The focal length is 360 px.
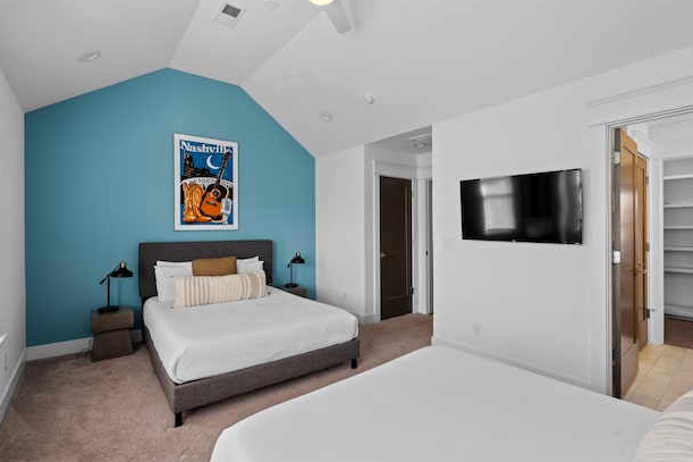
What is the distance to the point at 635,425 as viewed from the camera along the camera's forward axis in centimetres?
136

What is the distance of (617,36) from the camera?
7.59 ft

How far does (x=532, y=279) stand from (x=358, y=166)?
8.45 ft

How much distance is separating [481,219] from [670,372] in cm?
215

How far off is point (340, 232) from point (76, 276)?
3.11 m

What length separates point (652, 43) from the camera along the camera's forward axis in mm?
2278

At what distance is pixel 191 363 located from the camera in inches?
96.4

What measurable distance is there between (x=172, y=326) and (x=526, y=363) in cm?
297

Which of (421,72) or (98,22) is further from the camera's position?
(421,72)

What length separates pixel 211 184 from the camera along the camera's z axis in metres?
4.55

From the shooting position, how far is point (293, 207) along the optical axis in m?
5.31

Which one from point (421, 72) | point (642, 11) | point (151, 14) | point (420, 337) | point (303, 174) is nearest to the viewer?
point (642, 11)

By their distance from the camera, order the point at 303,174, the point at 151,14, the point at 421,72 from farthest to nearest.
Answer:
1. the point at 303,174
2. the point at 421,72
3. the point at 151,14

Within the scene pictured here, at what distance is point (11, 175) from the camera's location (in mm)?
2929

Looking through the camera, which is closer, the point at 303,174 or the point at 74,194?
the point at 74,194

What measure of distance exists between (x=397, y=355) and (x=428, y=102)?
2585 millimetres

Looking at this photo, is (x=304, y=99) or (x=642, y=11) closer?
(x=642, y=11)

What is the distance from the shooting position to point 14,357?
2939mm

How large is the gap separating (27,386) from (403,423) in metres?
3.29

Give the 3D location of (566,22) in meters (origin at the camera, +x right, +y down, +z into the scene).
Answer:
(1.46, -1.38, 2.36)

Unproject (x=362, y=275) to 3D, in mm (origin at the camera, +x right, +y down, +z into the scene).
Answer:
(213, 590, 4785)

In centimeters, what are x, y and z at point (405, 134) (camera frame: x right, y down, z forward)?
(69, -113, 417)

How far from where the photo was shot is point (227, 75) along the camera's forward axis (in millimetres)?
4458
